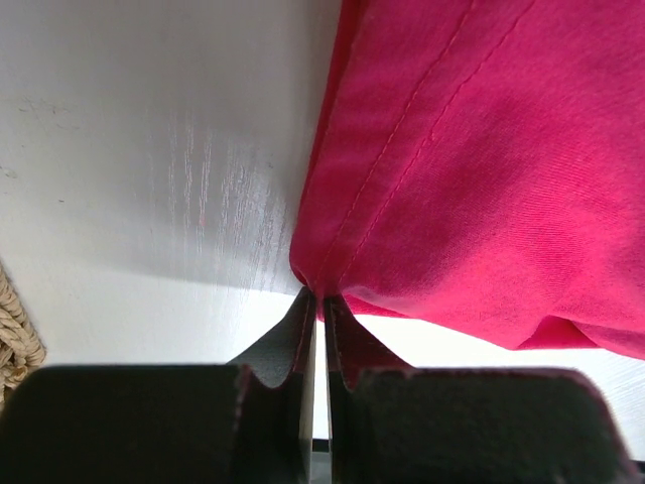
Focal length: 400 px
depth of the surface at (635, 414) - 253 millimeters
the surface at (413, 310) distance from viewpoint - 142 millimeters
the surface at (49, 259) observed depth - 139 millimeters
